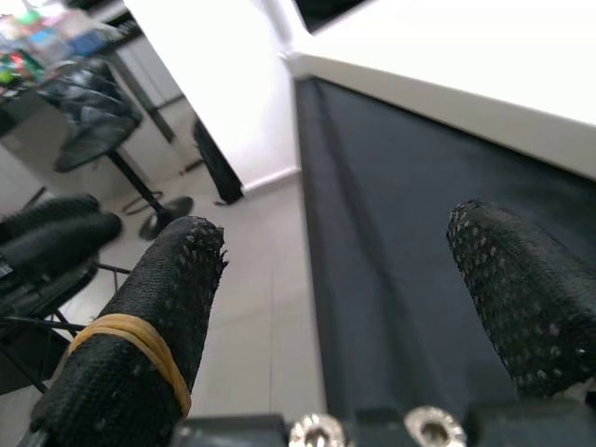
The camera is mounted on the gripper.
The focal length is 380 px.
Q1. i need the depth for pixel (393, 307)
Give it in meters. Tell me briefly.
A1. Estimated at 0.185 m.

Q2. How much more distant from the viewpoint is pixel (428, 204) than pixel (361, 316), in meters? Tell me briefly.
A2. 0.038 m.

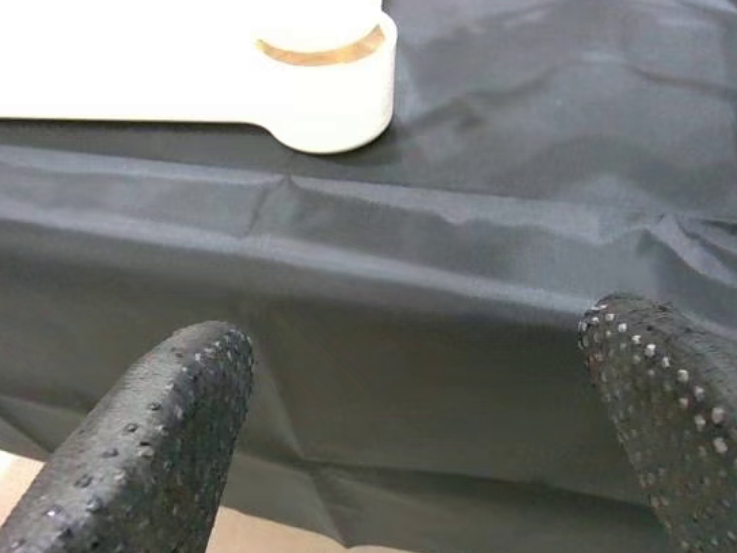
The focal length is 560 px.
Q3. i need the depth for pixel (128, 329)
Give it in meters. Tell me briefly.
A3. Estimated at 0.250 m.

